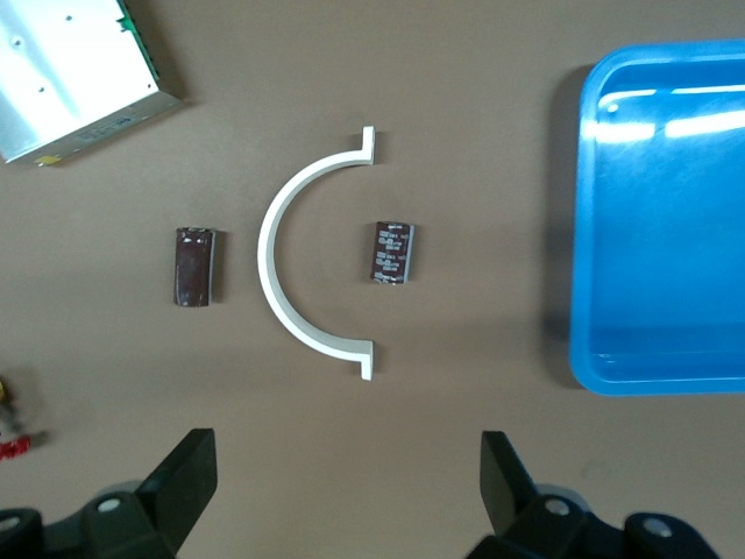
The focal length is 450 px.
Compute the distance along the gripper's forward axis from the finger tips to the silver plate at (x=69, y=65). Use metres. Round it. Return JSON. Answer: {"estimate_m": 0.17}
I need the offset from my fingertips to the dark brown cylinder along my own left/right, up/down and forward/back axes. Use metres. Round it. Return JSON. Count right and down and forward as positive. Answer: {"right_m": -0.13, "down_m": -0.06, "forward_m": 0.20}
Must the end effector translate rightward to align with the silver plate? Return JSON. Answer: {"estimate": false}
Using the camera on my hand, how far up or down is the silver plate from where I point? Use metres. Round it. Return JSON. Use signs: + is down. Answer: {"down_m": -0.20}
